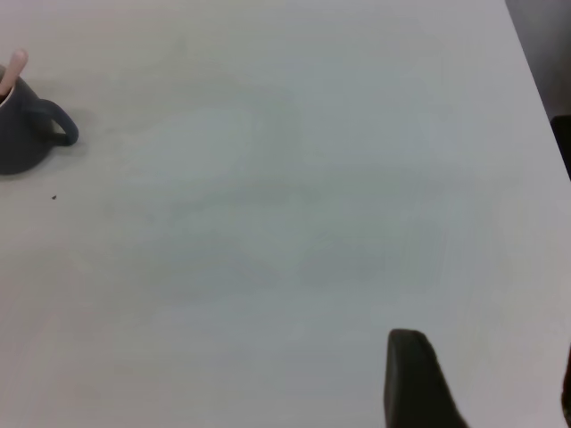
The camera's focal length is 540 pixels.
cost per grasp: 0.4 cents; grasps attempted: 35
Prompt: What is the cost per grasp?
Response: The cost per grasp is 0.4 cents.

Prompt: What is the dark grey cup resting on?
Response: It is resting on a pale, smooth tabletop.

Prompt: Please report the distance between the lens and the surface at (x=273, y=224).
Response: Looking through the camera, the surface at (x=273, y=224) is about 545 mm away.

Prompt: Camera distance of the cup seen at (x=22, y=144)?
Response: The distance from the camera to the cup seen at (x=22, y=144) comes out to 556 mm.

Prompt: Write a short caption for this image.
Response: Grey mug at the edge of a pale table

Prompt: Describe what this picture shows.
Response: A mostly empty pale table is seen from above, with a dark grey cup with a handle at the left edge and black gripper fingers at the lower right.

